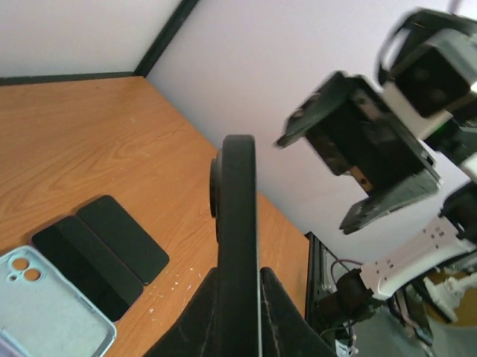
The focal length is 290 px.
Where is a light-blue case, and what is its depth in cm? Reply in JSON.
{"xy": [48, 320], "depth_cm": 30.3}
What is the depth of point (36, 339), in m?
0.29
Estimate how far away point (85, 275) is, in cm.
35.6
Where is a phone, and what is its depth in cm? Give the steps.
Position in the image: (116, 228)
Opposite edges: (91, 202), (159, 272)
Apparent span = √((159 − 91)² + (272 − 202)²) = 98 px
Physical span ≈ 14.6 cm
Distance from the camera = focal length × physical span / apparent span = 290 × 14.6 / 98 = 43.2 cm
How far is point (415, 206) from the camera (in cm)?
82.9
